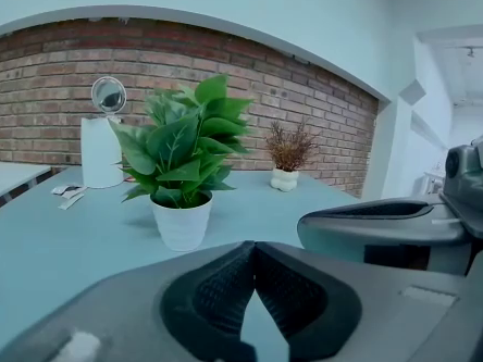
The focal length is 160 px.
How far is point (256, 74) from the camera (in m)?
0.757
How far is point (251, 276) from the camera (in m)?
0.097
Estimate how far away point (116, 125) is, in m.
0.157
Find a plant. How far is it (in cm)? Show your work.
Pixel: (290, 149)
Endpoints: (268, 147), (316, 143)
Apparent size = √((316 − 268)² + (147 − 143)²) = 48 px
True size ≈ 18.2 cm
Distance from the camera = focal length × true size ÷ apparent size = 160 × 18.2 ÷ 48 = 60.7 cm
